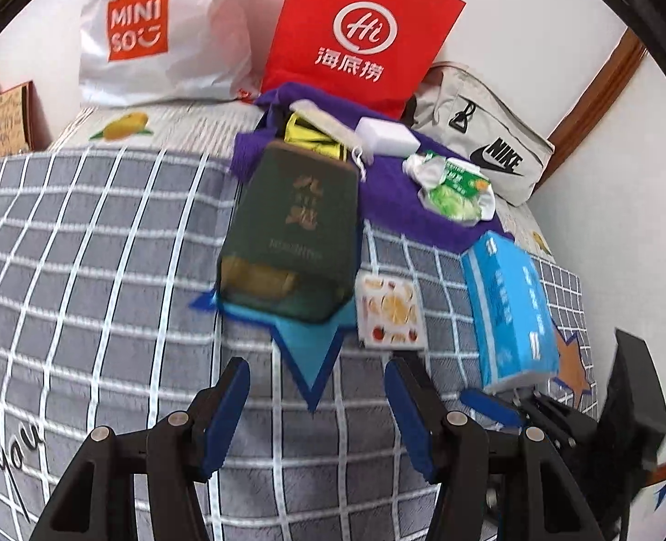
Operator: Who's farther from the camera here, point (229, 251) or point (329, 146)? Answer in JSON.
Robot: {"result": "point (329, 146)"}
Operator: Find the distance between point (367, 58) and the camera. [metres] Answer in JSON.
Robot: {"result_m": 0.319}
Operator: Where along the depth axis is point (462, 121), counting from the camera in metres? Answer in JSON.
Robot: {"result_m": 0.396}
